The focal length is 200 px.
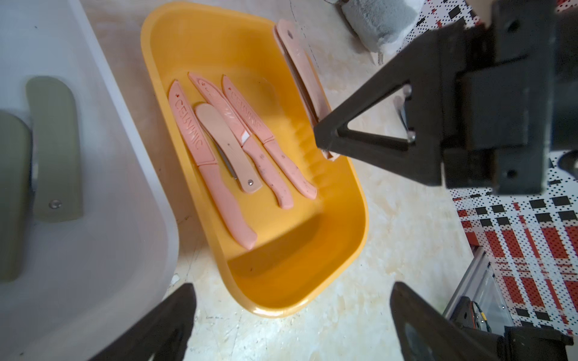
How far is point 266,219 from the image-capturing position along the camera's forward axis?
0.731ft

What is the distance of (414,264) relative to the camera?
356mm

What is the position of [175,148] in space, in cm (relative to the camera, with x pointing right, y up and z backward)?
(-7.5, 1.8, -13.3)

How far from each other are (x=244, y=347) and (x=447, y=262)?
0.442m

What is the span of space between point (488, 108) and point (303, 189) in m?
0.188

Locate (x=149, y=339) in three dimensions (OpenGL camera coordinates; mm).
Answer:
(-46, -49, -66)

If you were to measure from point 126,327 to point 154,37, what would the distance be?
20.0 centimetres

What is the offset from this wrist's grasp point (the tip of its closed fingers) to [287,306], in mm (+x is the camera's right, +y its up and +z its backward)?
(-2, -37, -53)

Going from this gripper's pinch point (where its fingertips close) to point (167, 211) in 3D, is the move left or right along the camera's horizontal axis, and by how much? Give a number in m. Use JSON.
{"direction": "left", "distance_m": 0.074}

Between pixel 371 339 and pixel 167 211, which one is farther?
pixel 371 339

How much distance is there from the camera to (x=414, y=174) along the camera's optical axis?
0.348 ft

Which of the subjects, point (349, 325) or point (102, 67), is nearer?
point (102, 67)

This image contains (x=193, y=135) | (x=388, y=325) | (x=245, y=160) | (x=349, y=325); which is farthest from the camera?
(x=388, y=325)

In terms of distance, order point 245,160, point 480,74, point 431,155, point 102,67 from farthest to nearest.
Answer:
point 245,160 → point 102,67 → point 431,155 → point 480,74

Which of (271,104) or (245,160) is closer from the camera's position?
(245,160)

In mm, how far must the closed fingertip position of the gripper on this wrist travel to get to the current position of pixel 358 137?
96

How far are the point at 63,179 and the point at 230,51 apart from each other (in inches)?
7.08

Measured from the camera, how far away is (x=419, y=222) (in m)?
0.398

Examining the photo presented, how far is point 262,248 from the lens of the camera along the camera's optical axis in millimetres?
213

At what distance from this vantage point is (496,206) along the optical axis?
0.512m

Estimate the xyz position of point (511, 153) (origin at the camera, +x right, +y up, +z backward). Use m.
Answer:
(0.083, 0.009, -0.075)

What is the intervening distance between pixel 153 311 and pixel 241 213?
132 mm

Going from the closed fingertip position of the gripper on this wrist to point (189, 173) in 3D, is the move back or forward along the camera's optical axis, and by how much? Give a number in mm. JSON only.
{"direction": "forward", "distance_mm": 39}

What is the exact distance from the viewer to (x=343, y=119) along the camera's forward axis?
0.430 feet

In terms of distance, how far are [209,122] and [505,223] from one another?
705 millimetres

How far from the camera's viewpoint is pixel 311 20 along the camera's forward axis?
36.4 cm

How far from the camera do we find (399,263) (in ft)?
1.095
